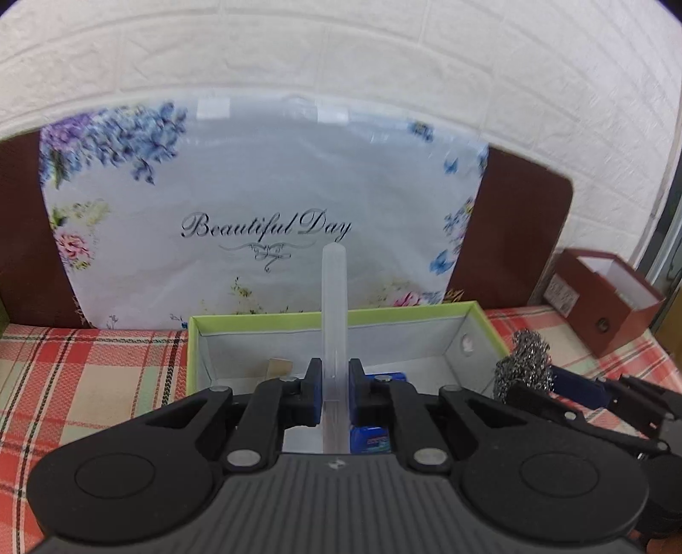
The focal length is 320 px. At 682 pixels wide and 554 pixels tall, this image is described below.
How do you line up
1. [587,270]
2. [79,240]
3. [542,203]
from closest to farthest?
[79,240]
[542,203]
[587,270]

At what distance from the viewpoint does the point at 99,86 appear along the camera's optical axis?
194mm

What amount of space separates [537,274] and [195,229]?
1.717 feet

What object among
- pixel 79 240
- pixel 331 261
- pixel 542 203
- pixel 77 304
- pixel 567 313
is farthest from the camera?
pixel 567 313

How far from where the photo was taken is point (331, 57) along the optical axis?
0.24 meters

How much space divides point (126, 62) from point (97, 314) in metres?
0.29

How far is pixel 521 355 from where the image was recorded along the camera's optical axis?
0.19 m

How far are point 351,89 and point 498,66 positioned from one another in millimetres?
191

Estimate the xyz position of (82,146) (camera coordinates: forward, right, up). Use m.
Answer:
(0.206, -0.242, 0.134)

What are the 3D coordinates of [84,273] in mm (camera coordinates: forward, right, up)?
(278, -288, 17)

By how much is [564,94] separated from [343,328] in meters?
0.47

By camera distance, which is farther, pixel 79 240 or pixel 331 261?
pixel 79 240

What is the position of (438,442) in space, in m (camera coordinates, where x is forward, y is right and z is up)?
(0.064, 0.024, -0.036)

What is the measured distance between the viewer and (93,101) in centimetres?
20.1

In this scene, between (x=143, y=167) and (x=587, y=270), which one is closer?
(x=143, y=167)

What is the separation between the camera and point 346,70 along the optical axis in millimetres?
256

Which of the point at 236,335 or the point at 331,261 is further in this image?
the point at 236,335

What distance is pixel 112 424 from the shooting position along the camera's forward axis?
0.23 meters

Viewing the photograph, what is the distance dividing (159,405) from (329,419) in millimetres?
234

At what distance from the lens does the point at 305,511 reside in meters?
0.04

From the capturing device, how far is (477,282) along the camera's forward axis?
0.44 m

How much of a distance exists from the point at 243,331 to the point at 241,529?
23.4cm

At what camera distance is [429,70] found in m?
0.27
